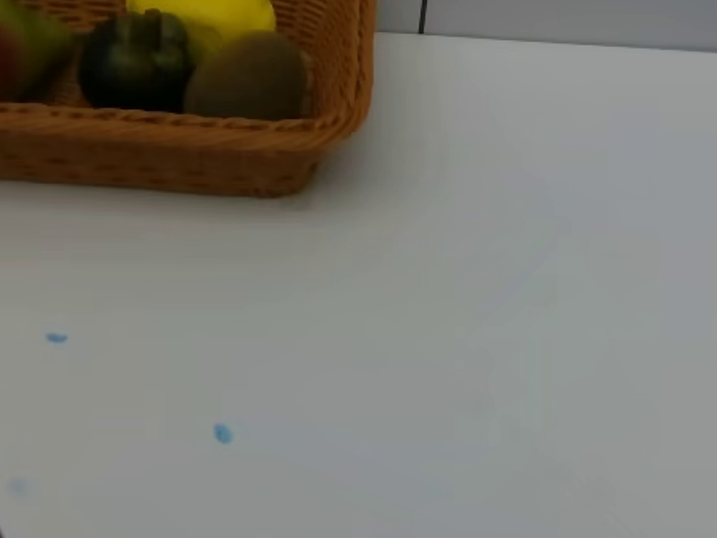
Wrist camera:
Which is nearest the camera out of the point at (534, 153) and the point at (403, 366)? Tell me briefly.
It looks like the point at (403, 366) is nearer.
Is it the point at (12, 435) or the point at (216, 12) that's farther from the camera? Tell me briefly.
The point at (216, 12) is more distant.
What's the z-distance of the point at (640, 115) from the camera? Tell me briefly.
About 0.681 m from the camera.
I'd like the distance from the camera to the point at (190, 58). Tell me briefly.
The camera is 0.585 m from the point at (190, 58).
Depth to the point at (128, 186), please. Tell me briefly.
I'd say 0.587 m.
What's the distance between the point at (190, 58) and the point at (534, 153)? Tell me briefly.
Roughly 0.228 m.
